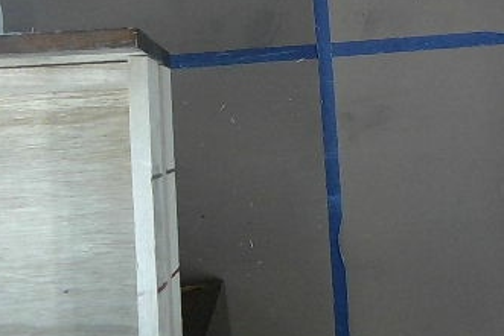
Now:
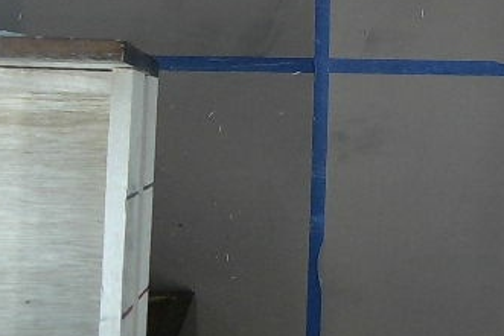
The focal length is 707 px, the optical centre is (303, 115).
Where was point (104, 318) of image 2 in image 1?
[141, 293]
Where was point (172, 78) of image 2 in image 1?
[183, 76]
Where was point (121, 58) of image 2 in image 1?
[135, 45]
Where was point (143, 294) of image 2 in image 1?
[176, 274]
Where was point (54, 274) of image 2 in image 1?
[89, 263]
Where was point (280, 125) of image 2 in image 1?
[290, 111]
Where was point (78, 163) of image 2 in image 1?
[102, 155]
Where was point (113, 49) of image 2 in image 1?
[127, 36]
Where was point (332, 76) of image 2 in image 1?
[335, 60]
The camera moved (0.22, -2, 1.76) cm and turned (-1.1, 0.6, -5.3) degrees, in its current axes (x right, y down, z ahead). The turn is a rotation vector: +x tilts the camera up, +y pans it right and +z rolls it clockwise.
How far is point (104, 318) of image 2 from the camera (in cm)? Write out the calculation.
In image 1: (141, 293)
Lens distortion: small
Without the rotation = (141, 293) rotated by (1.1, -0.6, 5.3) degrees = (119, 263)
Disparity in y = 263 - 318 = -55 px
Pixels from centre = 263 - 115 = 148 px
Depth = (focal length * move down - pixels from centre * move ahead) / disparity = (707 * (-2) - 148 * 1.76) / (-55) = (-1414 - 260.48) / (-55) = -1674.48 / (-55) = 30.4 cm
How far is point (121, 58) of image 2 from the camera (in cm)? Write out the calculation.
In image 1: (135, 45)
Lens distortion: small
Without the rotation = (135, 45) rotated by (1.1, -0.6, 5.3) degrees = (135, 15)
Disparity in y = 15 - 58 = -43 px
Pixels from centre = 15 - 115 = -100 px
Depth = (focal length * move down - pixels from centre * move ahead) / disparity = (707 * (-2) - (-100) * 1.76) / (-43) = (-1414 - (-176)) / (-43) = -1238 / (-43) = 28.8 cm
